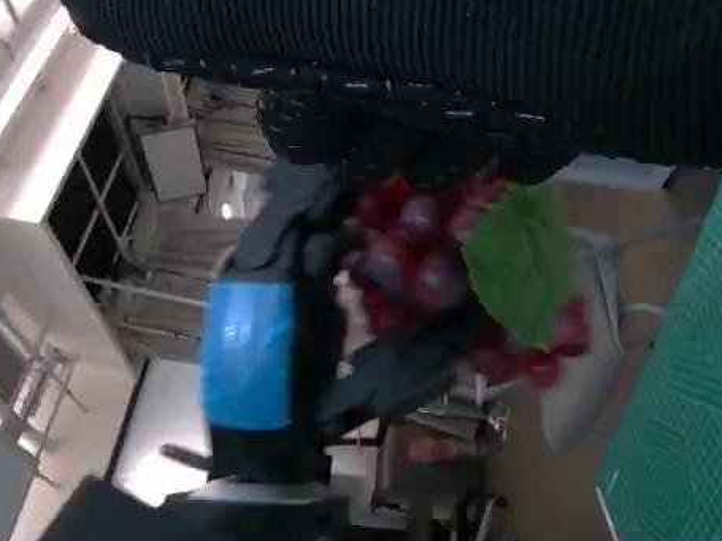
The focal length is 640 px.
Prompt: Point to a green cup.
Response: There isn't a green cup in this view.

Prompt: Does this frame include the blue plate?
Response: no

